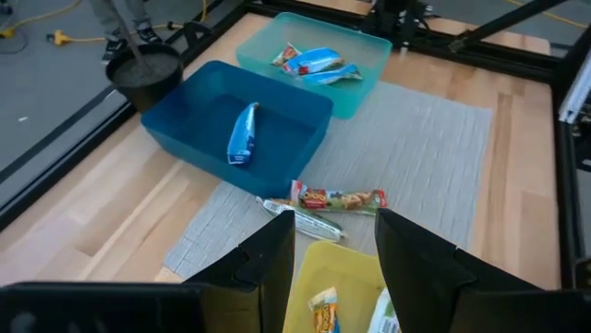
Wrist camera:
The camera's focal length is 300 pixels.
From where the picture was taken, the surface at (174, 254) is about 40 cm away.
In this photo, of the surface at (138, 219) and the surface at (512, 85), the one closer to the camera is the surface at (138, 219).
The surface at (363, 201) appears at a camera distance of 42 cm.
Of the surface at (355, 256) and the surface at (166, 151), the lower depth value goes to the surface at (355, 256).
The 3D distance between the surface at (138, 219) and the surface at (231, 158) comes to 16 cm.
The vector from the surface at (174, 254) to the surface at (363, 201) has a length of 27 cm.
